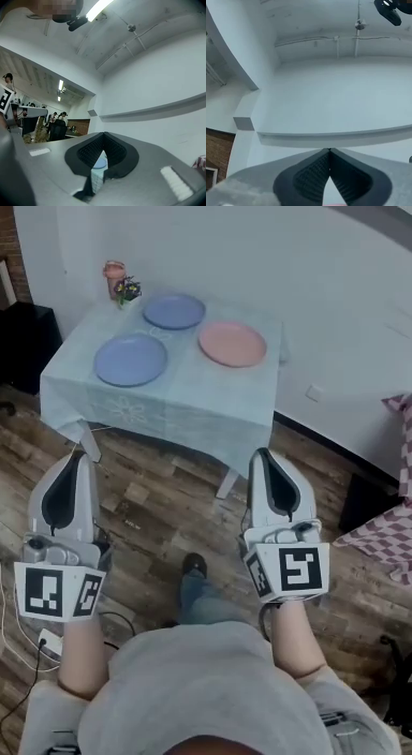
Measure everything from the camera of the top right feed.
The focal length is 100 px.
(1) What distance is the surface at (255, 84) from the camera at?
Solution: Around 1.46 m.
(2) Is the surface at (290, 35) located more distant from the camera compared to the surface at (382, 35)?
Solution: Yes.
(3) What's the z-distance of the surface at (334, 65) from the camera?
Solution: Around 1.71 m.
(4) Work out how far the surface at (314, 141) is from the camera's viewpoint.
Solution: Around 1.20 m.
